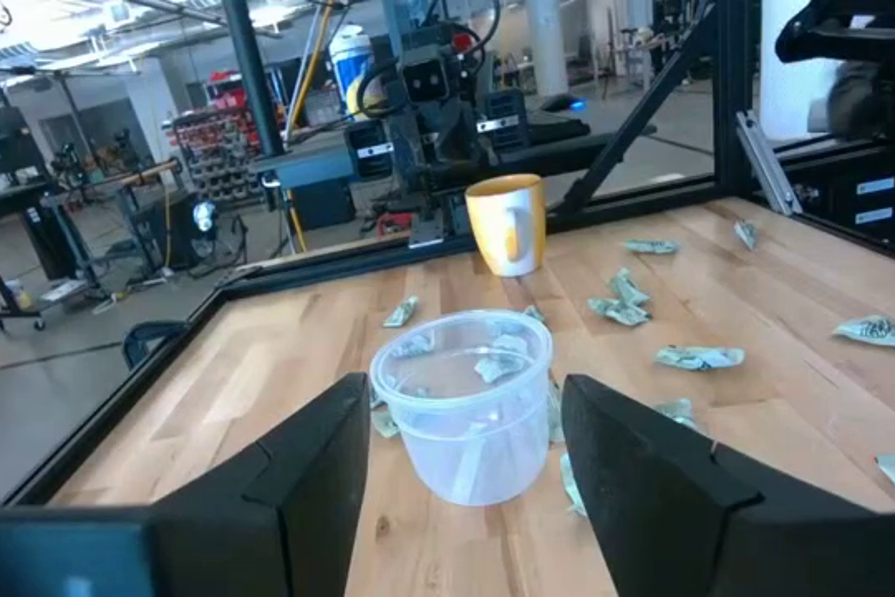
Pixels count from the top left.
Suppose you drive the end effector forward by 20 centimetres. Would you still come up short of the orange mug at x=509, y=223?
yes

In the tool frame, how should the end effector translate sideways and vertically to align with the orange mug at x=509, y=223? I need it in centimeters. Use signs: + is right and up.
(+6.8, -3.9)

